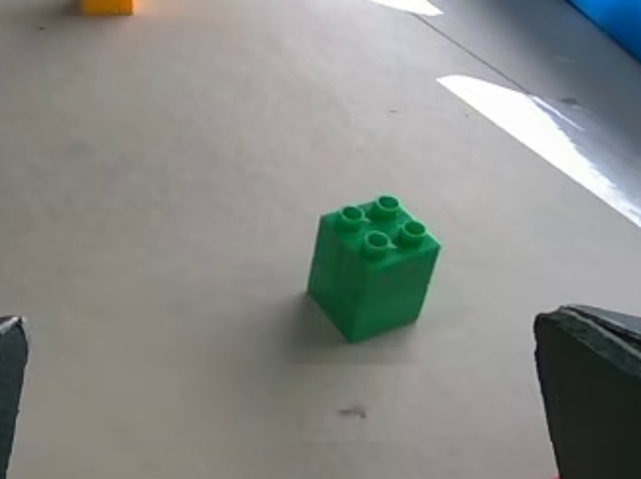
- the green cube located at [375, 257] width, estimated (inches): 2.0
